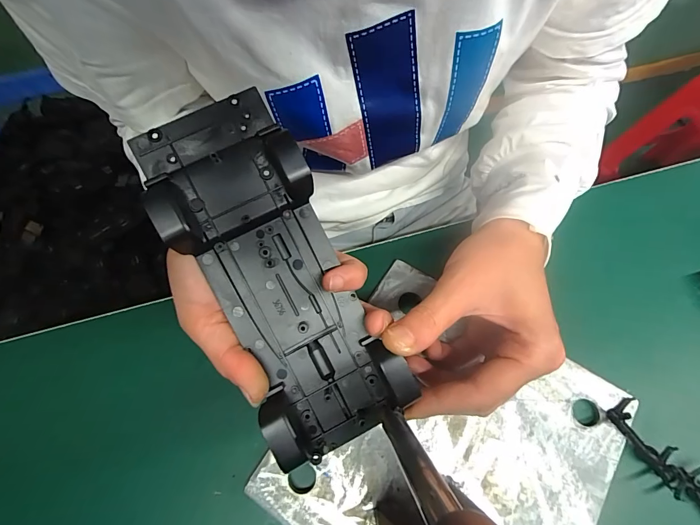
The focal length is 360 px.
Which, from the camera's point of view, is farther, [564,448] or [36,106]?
[36,106]

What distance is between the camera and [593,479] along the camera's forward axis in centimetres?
23.2

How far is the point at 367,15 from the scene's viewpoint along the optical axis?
0.696 ft

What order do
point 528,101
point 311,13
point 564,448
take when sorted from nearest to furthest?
point 311,13
point 564,448
point 528,101

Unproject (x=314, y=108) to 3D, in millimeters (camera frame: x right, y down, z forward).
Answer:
(-25, -108, 252)

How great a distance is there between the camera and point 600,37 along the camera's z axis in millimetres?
260

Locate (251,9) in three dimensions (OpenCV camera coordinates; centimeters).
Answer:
(-5.6, -14.3, 20.3)

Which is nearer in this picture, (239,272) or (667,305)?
(239,272)

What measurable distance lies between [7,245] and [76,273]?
17.1 centimetres

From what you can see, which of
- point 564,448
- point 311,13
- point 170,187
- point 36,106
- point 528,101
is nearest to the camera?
point 170,187

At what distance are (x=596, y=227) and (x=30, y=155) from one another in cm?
112.0

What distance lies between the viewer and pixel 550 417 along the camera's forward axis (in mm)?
247

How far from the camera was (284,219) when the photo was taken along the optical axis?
0.196 meters

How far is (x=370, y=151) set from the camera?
298 mm

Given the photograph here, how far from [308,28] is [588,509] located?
13.69 inches

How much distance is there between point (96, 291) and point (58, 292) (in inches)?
2.90

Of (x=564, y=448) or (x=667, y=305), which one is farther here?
(x=667, y=305)

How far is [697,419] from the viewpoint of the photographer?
251 millimetres

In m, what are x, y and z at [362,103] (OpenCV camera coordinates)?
(0.009, -0.115, 0.259)

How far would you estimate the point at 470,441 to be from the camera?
0.794ft

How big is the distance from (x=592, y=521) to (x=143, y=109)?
1.393ft

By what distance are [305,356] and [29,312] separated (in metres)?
0.911

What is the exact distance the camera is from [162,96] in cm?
28.5
